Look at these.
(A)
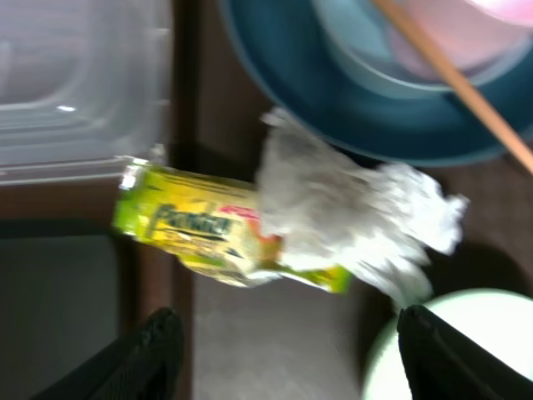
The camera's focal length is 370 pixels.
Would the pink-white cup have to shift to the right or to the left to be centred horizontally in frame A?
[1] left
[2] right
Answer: 1
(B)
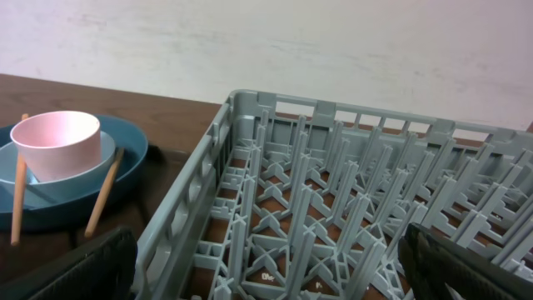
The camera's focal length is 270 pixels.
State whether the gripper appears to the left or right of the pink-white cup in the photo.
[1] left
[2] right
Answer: 2
